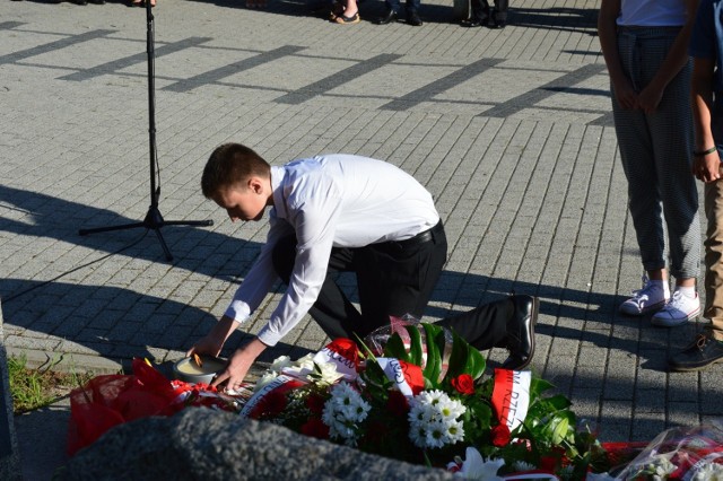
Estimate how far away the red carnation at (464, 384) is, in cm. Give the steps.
Endpoints: (451, 384), (474, 384)
True size ≈ 7.0 cm
Size in pixels = 474 - 451 = 23 px
Focal length ≈ 1130 px
Depth = focal length · true size / size in pixels = 1130 · 7.0 / 23 = 343.9 cm
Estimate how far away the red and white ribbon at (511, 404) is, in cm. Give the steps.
Endpoints: (515, 370), (509, 432)
True size ≈ 18.9 cm
Size in pixels = √((515 - 509)² + (432 - 370)²) = 62 px
Depth = focal length · true size / size in pixels = 1130 · 18.9 / 62 = 344.5 cm
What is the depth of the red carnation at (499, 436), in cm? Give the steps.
Endpoints: (501, 423), (501, 447)
True size ≈ 6.8 cm
Size in pixels = 447 - 423 = 24 px
Depth = focal length · true size / size in pixels = 1130 · 6.8 / 24 = 320.2 cm
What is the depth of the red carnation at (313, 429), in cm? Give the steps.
Endpoints: (301, 428), (328, 428)
True size ≈ 7.9 cm
Size in pixels = 328 - 301 = 27 px
Depth = focal length · true size / size in pixels = 1130 · 7.9 / 27 = 330.6 cm
